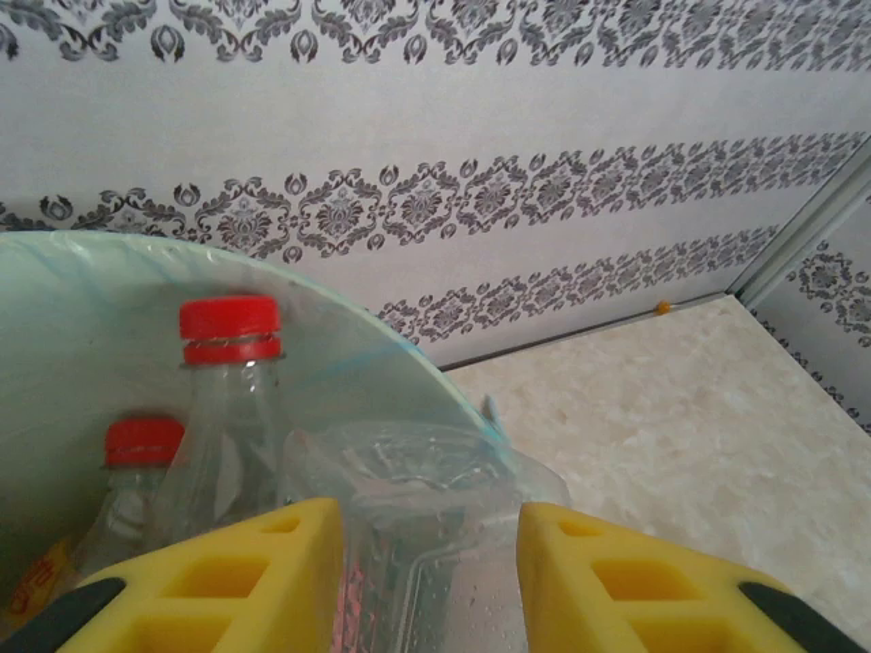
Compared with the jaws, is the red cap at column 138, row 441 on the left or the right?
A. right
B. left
B
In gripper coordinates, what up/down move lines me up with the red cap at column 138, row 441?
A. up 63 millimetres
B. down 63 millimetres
B
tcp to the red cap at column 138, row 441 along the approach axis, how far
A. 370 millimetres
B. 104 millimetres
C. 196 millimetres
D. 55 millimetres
B
